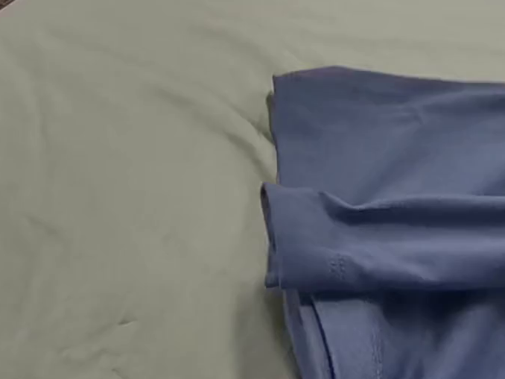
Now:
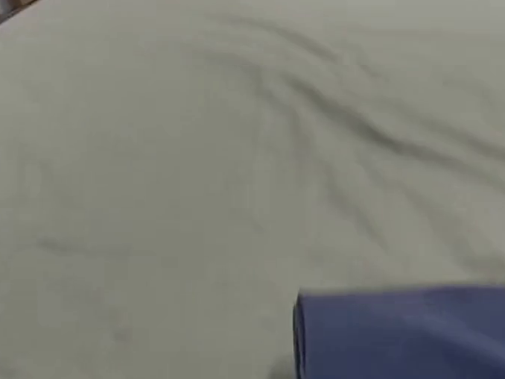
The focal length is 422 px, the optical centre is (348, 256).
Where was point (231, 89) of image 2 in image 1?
[142, 146]
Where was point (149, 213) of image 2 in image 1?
[33, 320]
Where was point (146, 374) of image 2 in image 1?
out of view
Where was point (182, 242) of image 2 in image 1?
[55, 362]
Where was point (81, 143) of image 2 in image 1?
out of view
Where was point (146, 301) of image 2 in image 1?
out of view
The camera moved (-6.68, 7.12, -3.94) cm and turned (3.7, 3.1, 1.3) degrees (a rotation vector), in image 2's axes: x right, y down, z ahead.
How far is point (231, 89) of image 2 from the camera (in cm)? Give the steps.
In image 1: (142, 146)
Lens distortion: too large to triangulate
Estimated depth ≈ 29.4 cm
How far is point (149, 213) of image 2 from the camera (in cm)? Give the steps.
In image 1: (33, 320)
Lens distortion: too large to triangulate
Estimated depth ≈ 20.6 cm
